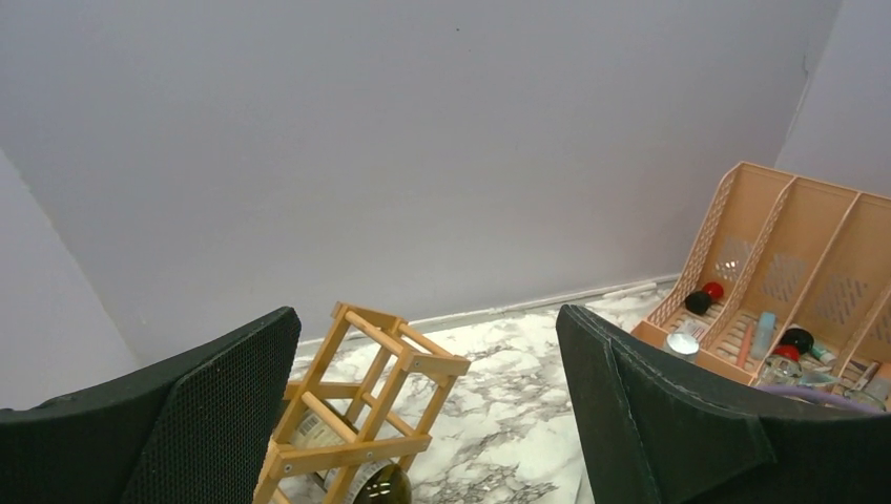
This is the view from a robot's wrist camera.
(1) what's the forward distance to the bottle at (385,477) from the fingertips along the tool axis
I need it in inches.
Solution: 2.1 inches.
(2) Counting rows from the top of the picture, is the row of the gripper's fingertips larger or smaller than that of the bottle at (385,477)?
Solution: Smaller.
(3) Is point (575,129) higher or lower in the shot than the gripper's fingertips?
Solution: Higher.
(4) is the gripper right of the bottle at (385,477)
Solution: Yes.
